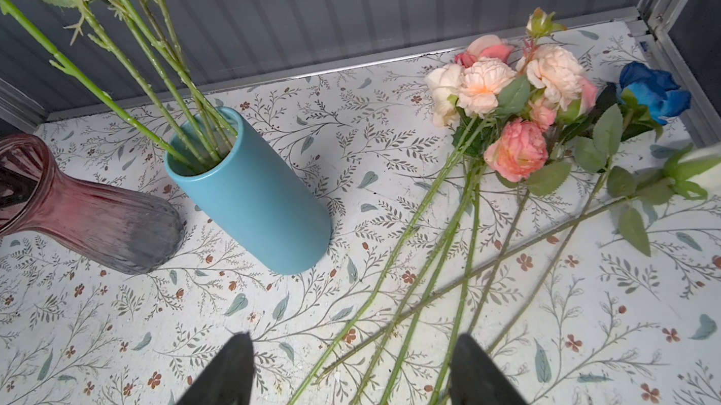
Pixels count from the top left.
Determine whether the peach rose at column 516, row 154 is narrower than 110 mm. yes
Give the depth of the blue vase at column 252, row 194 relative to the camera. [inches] It's 11.5 in away.
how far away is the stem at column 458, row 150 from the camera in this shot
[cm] Looks like 42.5 cm.
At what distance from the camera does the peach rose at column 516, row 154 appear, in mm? Roughly 381 mm from the viewpoint.
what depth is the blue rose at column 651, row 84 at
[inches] The depth is 14.7 in.
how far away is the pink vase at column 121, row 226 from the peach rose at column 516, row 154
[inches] About 18.3 in, straight-line.
